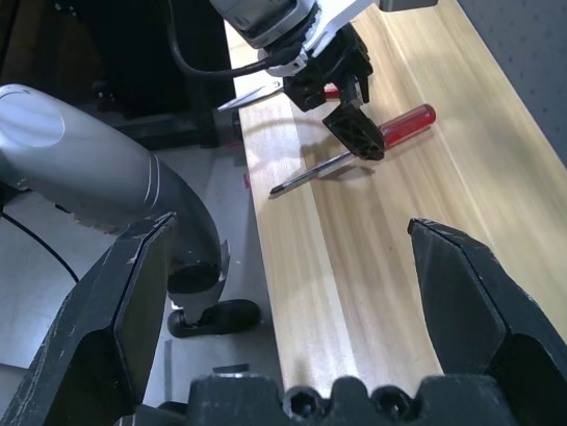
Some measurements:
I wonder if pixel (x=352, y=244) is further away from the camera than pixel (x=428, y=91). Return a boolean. False
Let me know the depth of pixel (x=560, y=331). About 314 millimetres
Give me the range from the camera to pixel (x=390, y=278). About 333 millimetres
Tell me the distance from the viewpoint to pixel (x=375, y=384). About 294 millimetres
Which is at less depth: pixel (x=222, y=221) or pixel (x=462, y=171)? Pixel (x=462, y=171)
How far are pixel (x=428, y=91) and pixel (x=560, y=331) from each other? About 251 millimetres
